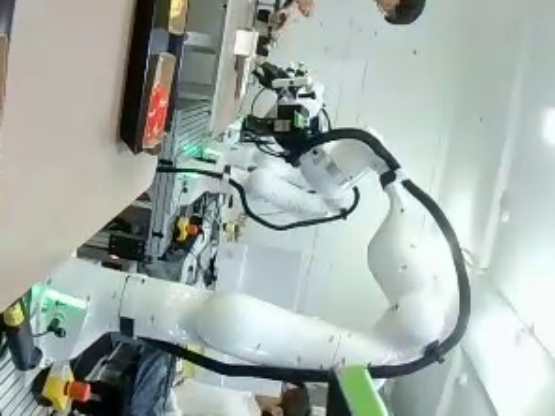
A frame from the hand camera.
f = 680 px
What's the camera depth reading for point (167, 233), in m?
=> About 2.78 m
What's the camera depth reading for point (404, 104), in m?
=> About 5.05 m
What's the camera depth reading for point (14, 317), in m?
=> About 0.95 m
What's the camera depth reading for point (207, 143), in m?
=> About 3.08 m
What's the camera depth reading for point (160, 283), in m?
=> About 1.21 m
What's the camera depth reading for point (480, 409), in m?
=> About 4.26 m
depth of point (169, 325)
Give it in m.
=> About 1.17 m
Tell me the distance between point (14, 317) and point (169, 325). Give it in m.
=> About 0.30 m
